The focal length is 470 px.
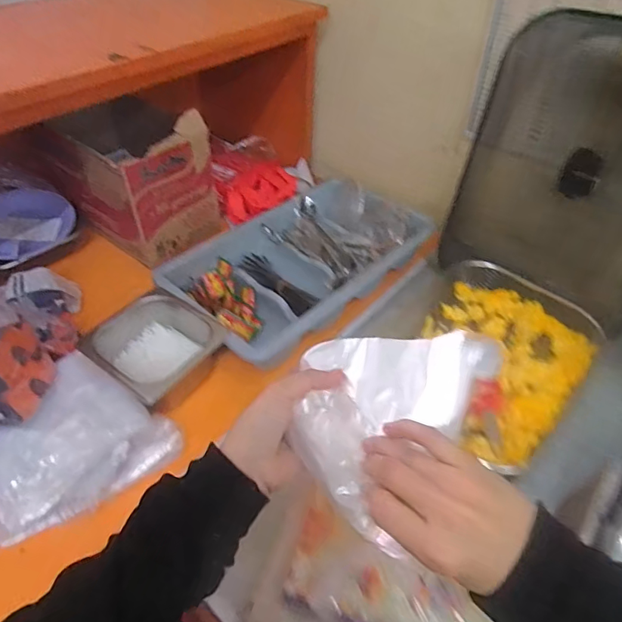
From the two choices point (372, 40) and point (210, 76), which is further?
point (210, 76)

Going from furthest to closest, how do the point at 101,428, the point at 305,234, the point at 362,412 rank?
the point at 305,234, the point at 101,428, the point at 362,412

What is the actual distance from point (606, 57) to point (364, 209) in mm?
468

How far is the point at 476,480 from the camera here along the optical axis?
0.277 m

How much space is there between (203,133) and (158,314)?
13.97 inches

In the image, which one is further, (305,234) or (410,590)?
(305,234)

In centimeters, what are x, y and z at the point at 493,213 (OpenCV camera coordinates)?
(37.6, -20.1, 95.6)

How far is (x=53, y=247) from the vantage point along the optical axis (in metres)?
0.925

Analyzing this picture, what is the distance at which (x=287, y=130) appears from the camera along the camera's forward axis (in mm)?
1126

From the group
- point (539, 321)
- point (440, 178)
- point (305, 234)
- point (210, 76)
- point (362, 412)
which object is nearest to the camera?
point (362, 412)

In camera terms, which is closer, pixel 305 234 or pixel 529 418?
pixel 529 418

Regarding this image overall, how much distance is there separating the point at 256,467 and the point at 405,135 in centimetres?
90.8

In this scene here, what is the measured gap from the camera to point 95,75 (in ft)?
2.103

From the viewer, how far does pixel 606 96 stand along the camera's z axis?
76.9cm

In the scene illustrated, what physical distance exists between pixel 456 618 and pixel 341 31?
3.536ft

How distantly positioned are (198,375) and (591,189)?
30.84 inches

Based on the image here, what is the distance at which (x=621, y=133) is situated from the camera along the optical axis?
787 mm

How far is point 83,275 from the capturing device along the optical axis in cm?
96.9

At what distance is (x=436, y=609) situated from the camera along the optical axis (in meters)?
0.381

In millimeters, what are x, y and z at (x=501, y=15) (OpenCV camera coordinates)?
(330, -511, 789)

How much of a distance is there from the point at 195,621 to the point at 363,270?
913mm

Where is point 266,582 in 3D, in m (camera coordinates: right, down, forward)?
(-0.041, 0.248, 0.437)

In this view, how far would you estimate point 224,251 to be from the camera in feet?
2.949
